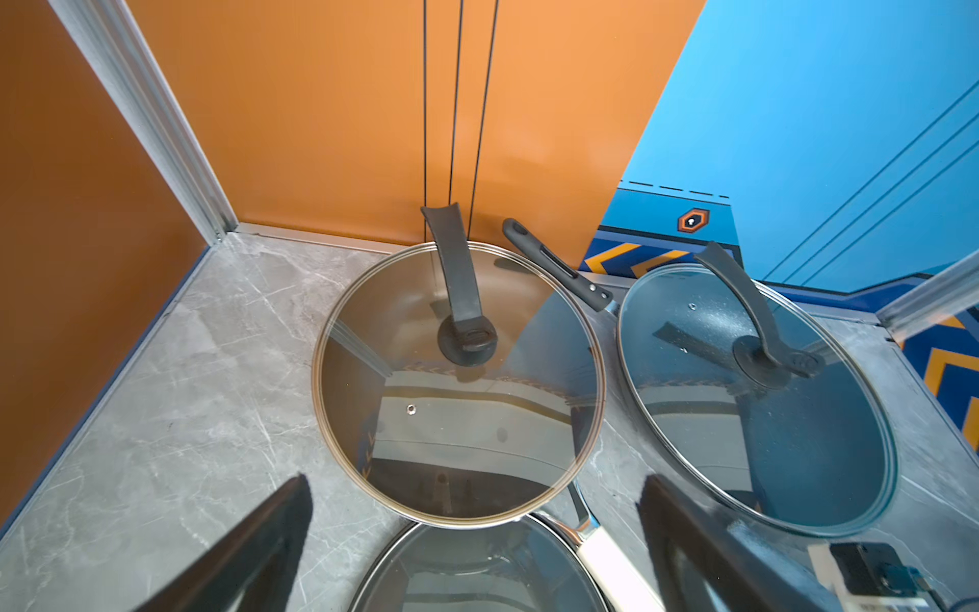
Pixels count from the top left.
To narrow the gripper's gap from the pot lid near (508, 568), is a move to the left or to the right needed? Right
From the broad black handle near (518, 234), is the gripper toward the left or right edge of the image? Left
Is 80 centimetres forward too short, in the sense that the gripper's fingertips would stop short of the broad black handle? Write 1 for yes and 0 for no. 0
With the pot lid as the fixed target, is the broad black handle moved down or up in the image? Down
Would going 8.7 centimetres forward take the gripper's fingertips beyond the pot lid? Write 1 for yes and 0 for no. 0
